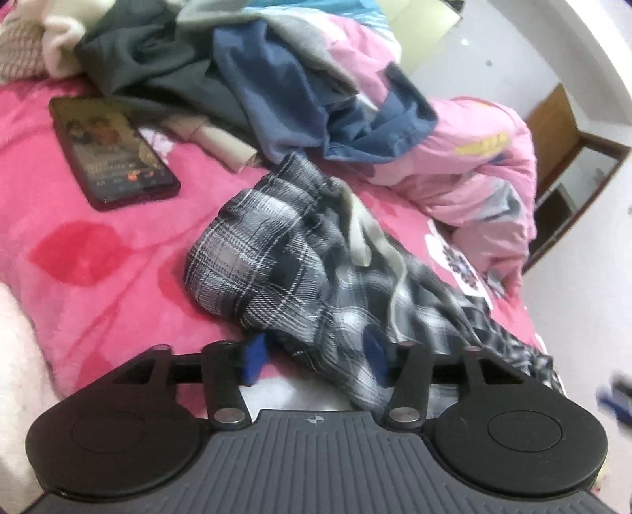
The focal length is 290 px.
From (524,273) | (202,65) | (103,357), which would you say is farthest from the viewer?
(524,273)

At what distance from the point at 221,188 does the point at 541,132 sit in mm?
2731

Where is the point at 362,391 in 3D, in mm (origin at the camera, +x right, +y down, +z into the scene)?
(23, 67, 142)

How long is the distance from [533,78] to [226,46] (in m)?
2.986

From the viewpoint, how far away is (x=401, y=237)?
0.490 metres

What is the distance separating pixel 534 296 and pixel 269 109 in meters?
2.196

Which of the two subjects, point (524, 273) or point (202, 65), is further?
point (524, 273)

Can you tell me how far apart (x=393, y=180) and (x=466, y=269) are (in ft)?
0.883

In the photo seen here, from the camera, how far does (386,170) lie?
0.514 m

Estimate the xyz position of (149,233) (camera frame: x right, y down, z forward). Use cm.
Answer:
(-10.0, -1.6, 15.7)

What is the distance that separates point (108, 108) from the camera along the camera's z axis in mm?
193

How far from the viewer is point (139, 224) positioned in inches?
6.14

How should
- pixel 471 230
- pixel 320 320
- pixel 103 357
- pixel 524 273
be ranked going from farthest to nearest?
pixel 524 273
pixel 471 230
pixel 320 320
pixel 103 357

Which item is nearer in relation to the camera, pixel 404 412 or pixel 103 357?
pixel 404 412

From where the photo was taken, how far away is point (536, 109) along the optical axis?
171.9 centimetres

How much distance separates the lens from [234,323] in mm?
151

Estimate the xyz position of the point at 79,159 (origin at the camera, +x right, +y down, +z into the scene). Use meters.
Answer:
(-0.161, -0.068, 0.144)

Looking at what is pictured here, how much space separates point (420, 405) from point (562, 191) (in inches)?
126.88

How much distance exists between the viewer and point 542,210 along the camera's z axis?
2232 mm

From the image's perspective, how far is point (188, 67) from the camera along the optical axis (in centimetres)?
22.1

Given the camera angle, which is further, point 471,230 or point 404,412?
point 471,230

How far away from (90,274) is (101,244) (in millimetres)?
21

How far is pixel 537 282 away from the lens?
1.747 m
